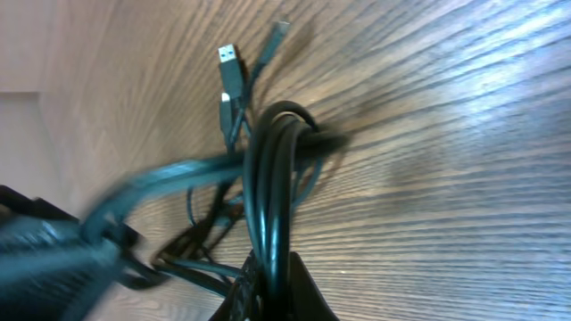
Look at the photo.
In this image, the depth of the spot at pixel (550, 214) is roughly 0.111 meters.
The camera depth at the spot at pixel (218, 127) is 0.246 meters.
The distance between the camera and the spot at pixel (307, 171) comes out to 0.186 meters.
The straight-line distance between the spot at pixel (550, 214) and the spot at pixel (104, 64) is 0.474 meters.
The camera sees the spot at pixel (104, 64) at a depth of 0.394 meters.
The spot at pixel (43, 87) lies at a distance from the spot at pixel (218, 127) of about 0.720 meters.
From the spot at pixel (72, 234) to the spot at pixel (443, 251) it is 0.166 meters.
